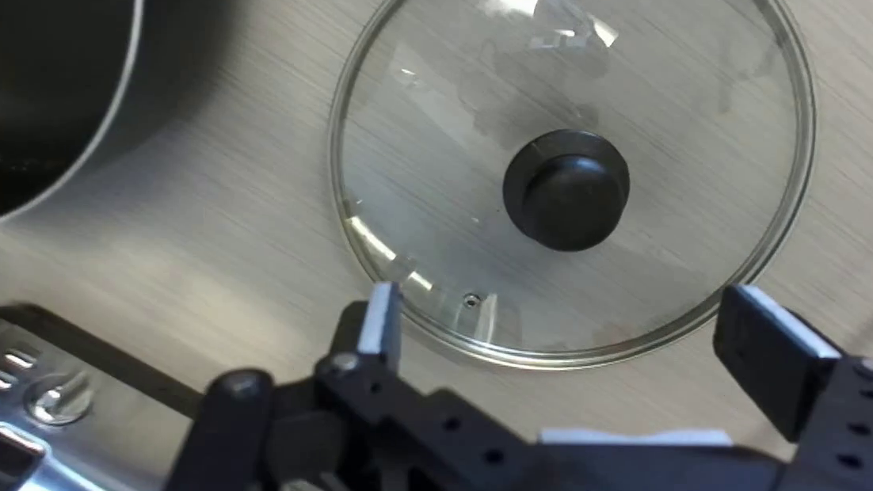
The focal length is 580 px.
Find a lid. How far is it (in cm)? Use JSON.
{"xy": [447, 180], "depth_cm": 31.9}
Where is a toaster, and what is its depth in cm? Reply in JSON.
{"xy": [97, 426], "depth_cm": 31.8}
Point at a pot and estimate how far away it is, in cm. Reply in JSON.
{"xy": [17, 86], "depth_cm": 30.9}
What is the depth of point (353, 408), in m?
0.103
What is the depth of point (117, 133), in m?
0.235
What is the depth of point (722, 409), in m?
0.369
